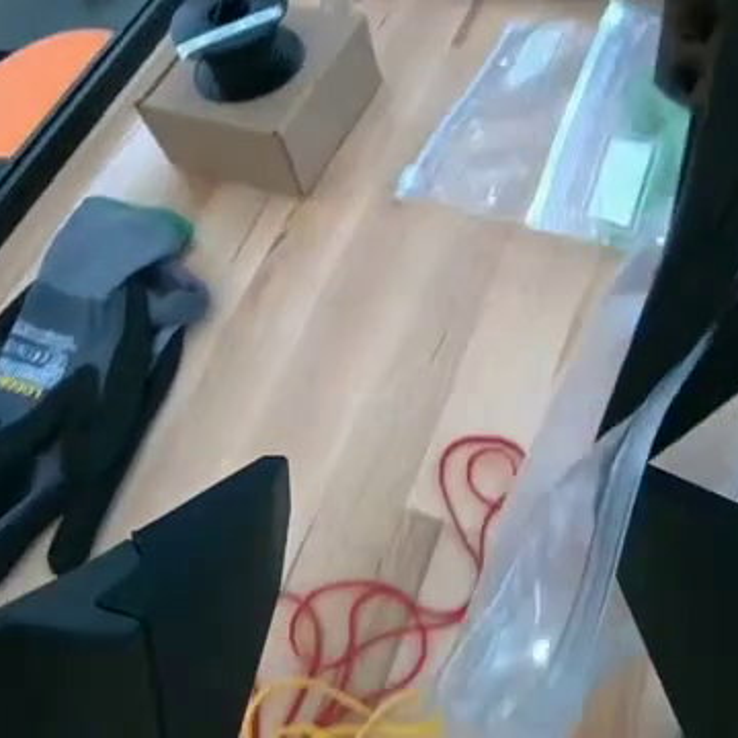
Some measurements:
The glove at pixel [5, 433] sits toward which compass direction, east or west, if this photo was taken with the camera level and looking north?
west

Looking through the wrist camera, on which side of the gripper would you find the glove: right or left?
left

